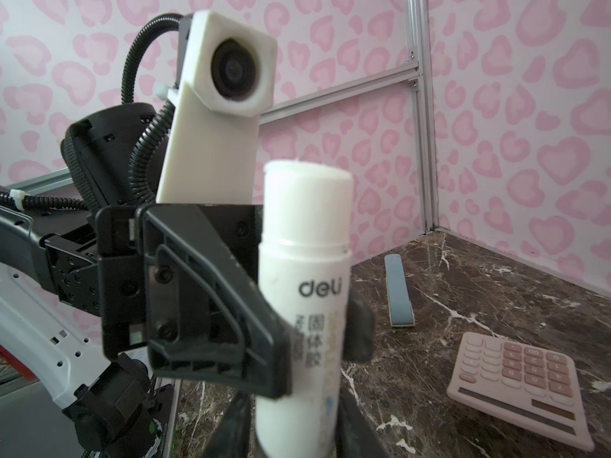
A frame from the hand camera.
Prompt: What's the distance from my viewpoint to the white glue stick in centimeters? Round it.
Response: ~6 cm.

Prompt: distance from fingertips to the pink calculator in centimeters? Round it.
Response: ~37 cm.

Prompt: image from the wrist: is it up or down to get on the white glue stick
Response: Up.

